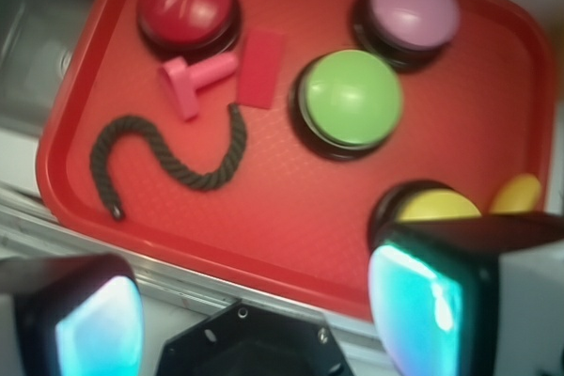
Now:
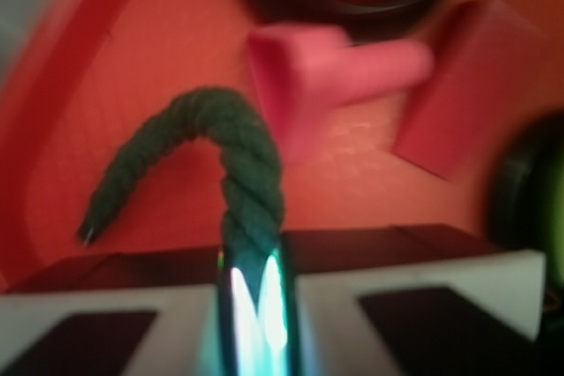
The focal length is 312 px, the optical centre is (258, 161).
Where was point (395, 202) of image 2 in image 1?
[257, 125]
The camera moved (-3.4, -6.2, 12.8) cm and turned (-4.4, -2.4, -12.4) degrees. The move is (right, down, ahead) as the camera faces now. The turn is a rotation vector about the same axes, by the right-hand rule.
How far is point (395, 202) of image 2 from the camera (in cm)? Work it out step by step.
Match in image 1: (257, 125)
Lens distortion: small
With the camera's turn undone = (257, 125) rotated by (4.4, 2.4, 12.4) degrees = (281, 103)
Shift in x = 281 - 395 = -114 px
Pixels from centre = 281 - 258 = 23 px
Depth = (focal length · move right - pixels from centre · move ahead) / shift = (312 · (-3.4) - 23 · 12.8) / (-114) = (-1060.8 - 294.4) / (-114) = -1355.2 / (-114) = 11.9 cm
